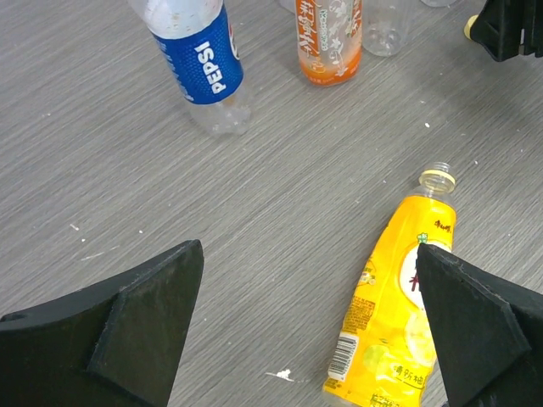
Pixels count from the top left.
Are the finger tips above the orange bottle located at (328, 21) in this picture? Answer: nope
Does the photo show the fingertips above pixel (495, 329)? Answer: yep
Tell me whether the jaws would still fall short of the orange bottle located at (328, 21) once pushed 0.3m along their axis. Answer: nope
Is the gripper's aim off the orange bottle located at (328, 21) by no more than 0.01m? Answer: nope
